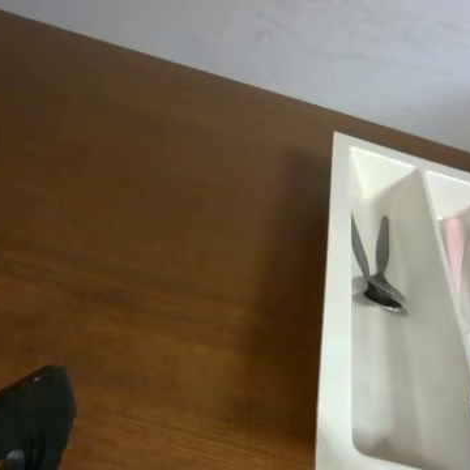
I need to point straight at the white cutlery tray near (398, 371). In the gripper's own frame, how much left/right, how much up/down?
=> 8.5 cm right and 14.2 cm down
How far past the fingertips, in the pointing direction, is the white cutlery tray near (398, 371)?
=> about 15.2 cm
